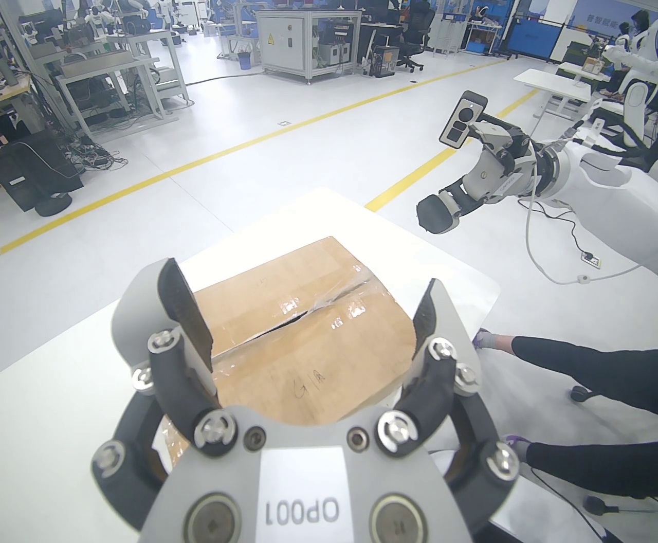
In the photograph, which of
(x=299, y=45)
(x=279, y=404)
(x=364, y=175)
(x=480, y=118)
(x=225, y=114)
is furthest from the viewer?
(x=299, y=45)

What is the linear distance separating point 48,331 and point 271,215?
1373 millimetres

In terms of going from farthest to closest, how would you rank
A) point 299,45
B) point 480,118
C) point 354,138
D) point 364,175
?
point 299,45
point 354,138
point 364,175
point 480,118

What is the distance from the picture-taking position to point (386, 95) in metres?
3.565

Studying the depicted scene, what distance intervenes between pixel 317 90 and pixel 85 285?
12.702 ft

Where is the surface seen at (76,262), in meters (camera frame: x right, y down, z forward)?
(-1.452, -0.033, 1.437)

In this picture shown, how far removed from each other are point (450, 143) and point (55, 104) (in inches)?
153.20

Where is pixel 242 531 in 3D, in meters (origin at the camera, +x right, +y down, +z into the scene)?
(-0.014, 0.053, 0.046)

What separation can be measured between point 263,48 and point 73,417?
5.486 m

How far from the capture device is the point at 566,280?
1.373 meters

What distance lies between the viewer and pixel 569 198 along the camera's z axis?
31.2cm

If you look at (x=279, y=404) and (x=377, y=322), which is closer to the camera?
(x=279, y=404)

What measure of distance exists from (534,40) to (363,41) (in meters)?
5.952

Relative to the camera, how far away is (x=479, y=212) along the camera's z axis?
178.2cm

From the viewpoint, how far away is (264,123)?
281.1cm

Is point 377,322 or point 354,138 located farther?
point 354,138

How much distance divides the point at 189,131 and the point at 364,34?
3656mm

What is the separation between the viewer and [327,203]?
0.771 meters

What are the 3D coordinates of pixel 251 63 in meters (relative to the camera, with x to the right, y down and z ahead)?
(-1.230, -4.121, 4.772)

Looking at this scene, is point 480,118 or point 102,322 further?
point 102,322

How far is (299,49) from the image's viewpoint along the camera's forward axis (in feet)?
11.963

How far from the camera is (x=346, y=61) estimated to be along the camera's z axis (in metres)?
4.159

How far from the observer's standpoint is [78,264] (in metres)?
1.428
